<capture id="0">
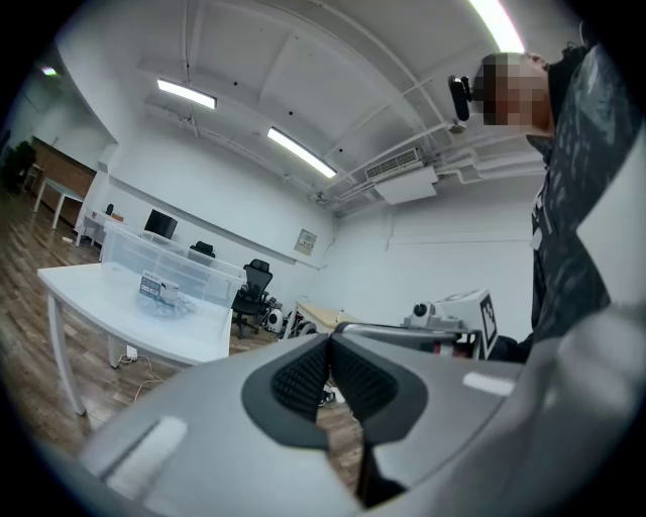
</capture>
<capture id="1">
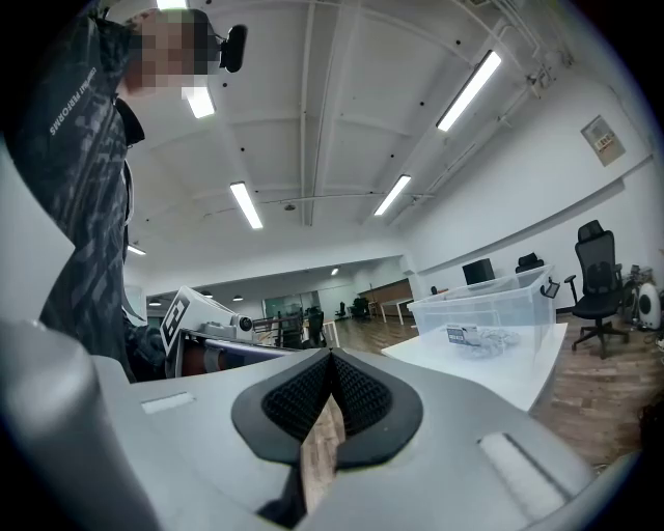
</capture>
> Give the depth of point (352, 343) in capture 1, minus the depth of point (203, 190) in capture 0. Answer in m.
1.10 m.
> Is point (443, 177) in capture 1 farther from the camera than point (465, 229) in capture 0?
Yes.
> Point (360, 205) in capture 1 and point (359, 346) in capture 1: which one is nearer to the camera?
Point (359, 346) in capture 1.
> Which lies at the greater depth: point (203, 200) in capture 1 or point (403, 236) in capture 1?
Point (403, 236) in capture 1.
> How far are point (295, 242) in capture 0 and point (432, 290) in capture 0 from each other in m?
Roughly 2.90 m.
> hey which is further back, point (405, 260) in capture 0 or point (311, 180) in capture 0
Point (311, 180) in capture 0.
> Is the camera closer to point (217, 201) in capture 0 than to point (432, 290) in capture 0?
No.
